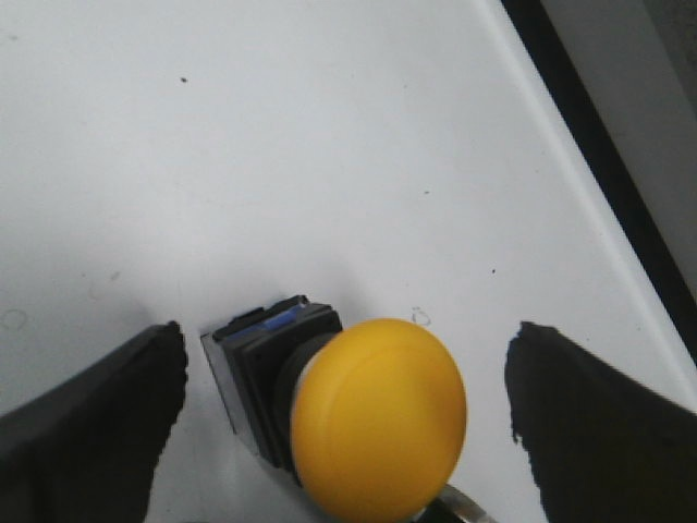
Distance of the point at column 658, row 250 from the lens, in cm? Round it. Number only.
26
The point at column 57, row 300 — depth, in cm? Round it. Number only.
14
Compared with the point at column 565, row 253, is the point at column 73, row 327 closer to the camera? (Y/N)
Y
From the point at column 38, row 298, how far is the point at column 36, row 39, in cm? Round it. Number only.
7
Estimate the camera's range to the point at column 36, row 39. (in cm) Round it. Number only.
14
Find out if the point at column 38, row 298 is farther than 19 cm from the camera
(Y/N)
N
